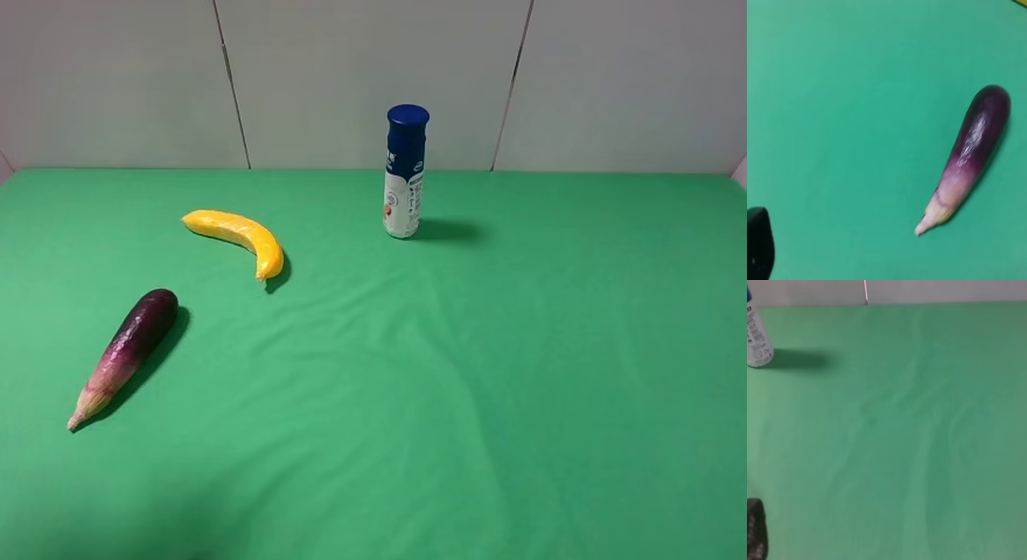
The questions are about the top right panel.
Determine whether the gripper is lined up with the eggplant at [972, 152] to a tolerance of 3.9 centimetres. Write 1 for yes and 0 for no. 0
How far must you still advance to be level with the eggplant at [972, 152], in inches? 8.2 inches.
